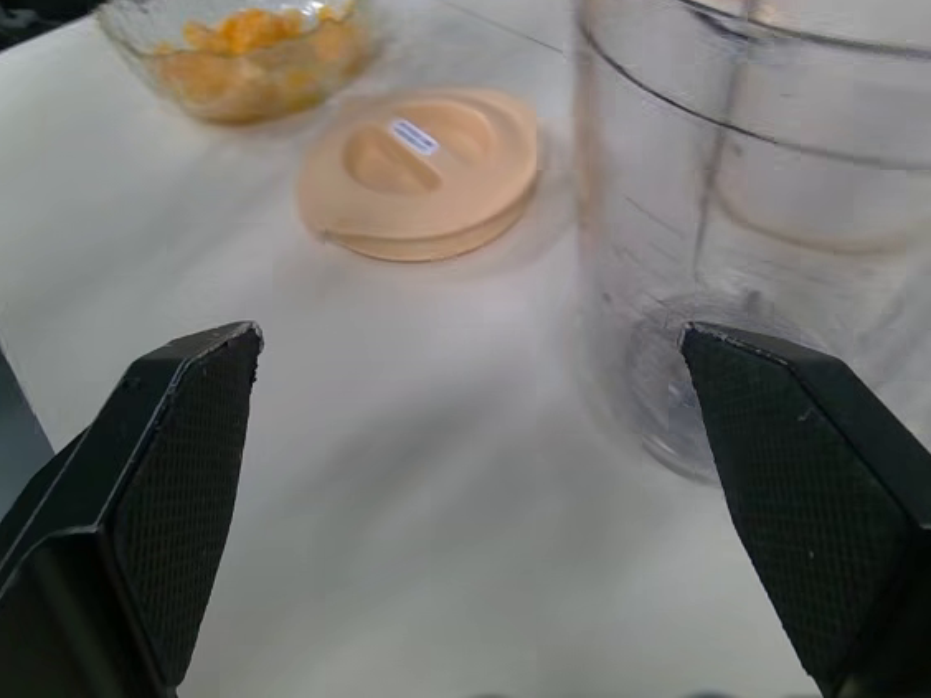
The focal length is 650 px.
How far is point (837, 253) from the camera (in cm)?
12.7
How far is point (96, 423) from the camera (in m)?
0.066
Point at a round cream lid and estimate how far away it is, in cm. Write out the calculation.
Location: (421, 174)
Endpoints: (302, 174), (535, 174)
Apparent size = 535 - 302 = 233 px
Actual size ≈ 12.3 cm
Distance from the camera = focal length · actual size / apparent size = 650 · 12.3 / 233 = 34.3 cm
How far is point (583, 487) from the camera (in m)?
0.235
